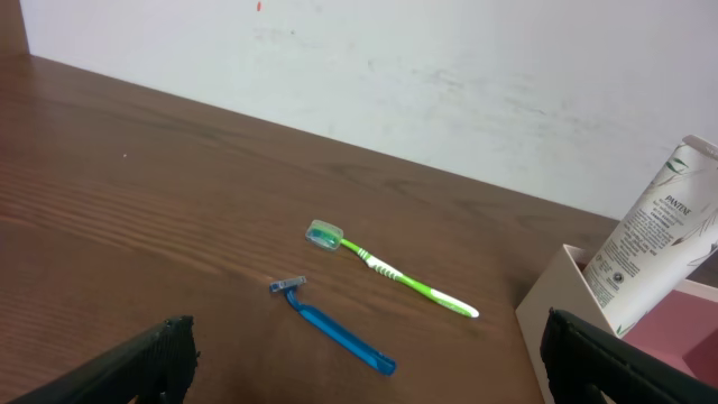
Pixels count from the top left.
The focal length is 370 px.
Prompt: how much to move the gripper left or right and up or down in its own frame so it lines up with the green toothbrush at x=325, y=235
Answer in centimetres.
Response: left by 3.6 centimetres; down by 12.2 centimetres

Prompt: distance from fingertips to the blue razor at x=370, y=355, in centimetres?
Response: around 20.0 centimetres

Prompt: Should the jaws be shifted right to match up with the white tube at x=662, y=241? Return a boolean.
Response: true

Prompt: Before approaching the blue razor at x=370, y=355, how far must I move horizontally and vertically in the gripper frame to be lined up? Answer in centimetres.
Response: right by 0.8 centimetres; down by 15.4 centimetres

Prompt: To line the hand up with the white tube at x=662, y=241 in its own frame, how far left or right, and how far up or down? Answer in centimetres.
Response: right by 19.8 centimetres; down by 5.4 centimetres

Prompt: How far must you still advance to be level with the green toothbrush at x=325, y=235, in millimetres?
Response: around 251 millimetres

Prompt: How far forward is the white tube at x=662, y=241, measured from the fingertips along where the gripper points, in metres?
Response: around 0.131 metres

